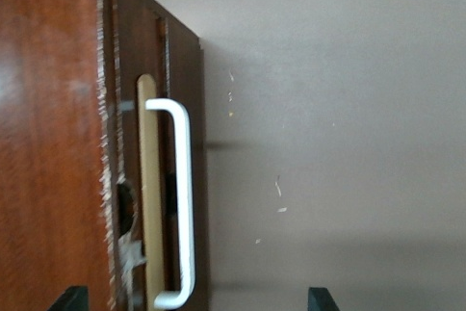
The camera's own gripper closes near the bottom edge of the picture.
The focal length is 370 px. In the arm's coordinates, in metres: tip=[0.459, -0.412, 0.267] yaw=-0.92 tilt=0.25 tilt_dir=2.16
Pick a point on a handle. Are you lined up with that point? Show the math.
Handle: at (186, 199)
Going straight down, the gripper lands at: (273, 191)
Gap right in the picture ≈ -0.047 m
Gap up in the picture ≈ 0.019 m, ignoring height (the point only appears below the landing spot because of the viewpoint)
Picture right, in the arm's axes = (cos(yaw), sin(yaw)) = (cos(-0.92), sin(-0.92)) = (0.606, -0.796)
Picture up, in the arm's axes = (-sin(yaw), cos(yaw)) = (0.796, 0.606)
Move = gap right × picture right + gap up × picture up = -0.047 × (0.606, -0.796) + 0.019 × (0.796, 0.606) = (-0.013, 0.049) m
Goal = tip + move = (0.459, -0.412) + (-0.013, 0.049) = (0.446, -0.363) m
Length of the move = √((-0.013)² + 0.049²) = 0.051 m
Lined up (within 0.02 m)? 0.051 ≥ 0.02, so no
